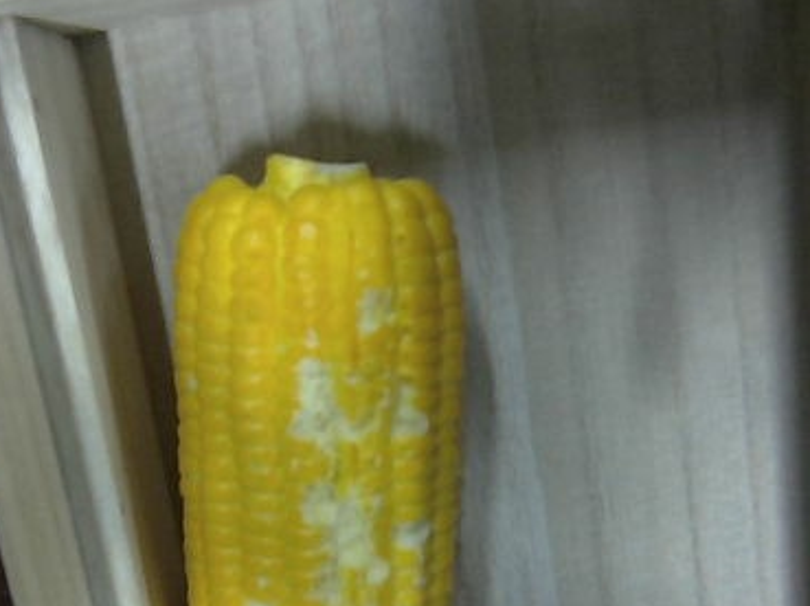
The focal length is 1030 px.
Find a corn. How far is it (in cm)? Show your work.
Location: (319, 541)
Edges: (185, 512), (457, 512)
Apparent size = 457 − 185 = 272 px
Actual size ≈ 5.5 cm
Depth = focal length × actual size ÷ apparent size = 1030 × 5.5 ÷ 272 = 20.8 cm
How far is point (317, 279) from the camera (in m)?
0.184
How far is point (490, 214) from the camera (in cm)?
23.4
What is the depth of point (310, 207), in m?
0.187
